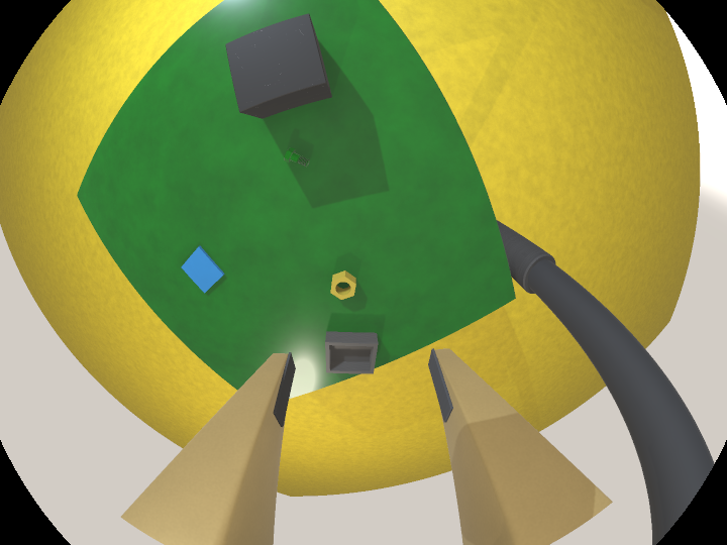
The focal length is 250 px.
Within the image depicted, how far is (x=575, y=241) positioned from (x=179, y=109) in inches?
76.12

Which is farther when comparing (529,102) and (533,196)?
(533,196)

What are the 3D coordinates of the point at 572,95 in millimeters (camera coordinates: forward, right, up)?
(782, 1166, 991)

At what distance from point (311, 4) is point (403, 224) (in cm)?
37.8

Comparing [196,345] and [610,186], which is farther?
[610,186]

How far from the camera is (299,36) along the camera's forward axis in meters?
0.18

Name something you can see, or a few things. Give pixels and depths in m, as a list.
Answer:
- tile (202, 269): 0.384 m
- tray (350, 354): 0.491 m
- nut (340, 291): 0.410 m
- box (278, 68): 0.193 m
- bolt (295, 157): 0.302 m

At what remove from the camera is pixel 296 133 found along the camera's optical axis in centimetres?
29.9

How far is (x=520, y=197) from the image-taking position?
108.2cm

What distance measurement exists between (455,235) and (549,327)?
184.0 cm

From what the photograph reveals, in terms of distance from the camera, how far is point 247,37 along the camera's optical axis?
168mm

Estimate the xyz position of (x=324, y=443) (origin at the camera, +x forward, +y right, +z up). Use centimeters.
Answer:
(219.8, -41.4, -182.3)

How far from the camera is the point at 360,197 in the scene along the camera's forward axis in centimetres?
34.8

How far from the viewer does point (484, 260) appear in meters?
0.41

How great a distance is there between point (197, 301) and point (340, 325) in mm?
295

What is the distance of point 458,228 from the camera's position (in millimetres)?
377

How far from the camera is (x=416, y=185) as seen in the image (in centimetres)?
34.3

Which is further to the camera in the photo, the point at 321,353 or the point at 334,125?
the point at 321,353
